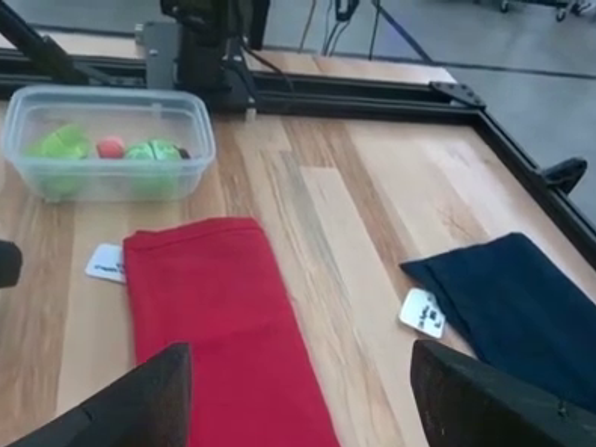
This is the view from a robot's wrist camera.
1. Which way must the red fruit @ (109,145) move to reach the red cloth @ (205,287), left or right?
right
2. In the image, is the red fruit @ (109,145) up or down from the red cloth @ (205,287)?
up
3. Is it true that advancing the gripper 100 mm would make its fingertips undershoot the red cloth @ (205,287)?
yes
